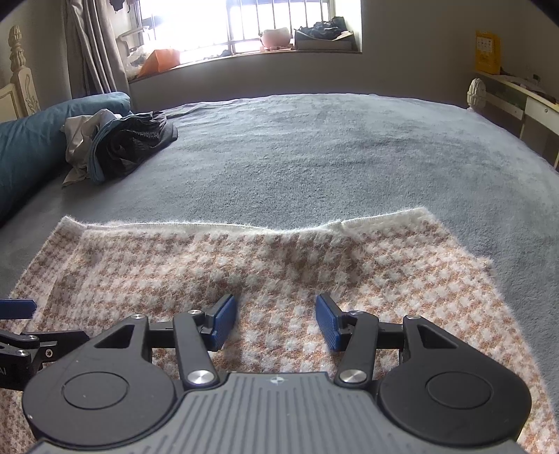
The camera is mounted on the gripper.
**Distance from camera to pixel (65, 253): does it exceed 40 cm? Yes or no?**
No

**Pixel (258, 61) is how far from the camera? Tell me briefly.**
Looking through the camera, pixel (258, 61) is about 119.3 cm away.

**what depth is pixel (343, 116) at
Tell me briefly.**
Pixel (343, 116) has a depth from the camera of 52.2 cm.

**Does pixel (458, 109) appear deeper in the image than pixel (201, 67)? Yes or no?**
No

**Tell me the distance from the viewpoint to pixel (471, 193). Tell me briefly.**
The range from the camera to pixel (471, 193) is 28.3 cm.

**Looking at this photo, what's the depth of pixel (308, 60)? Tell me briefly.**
Seen from the camera, pixel (308, 60) lies at a depth of 117.3 cm.

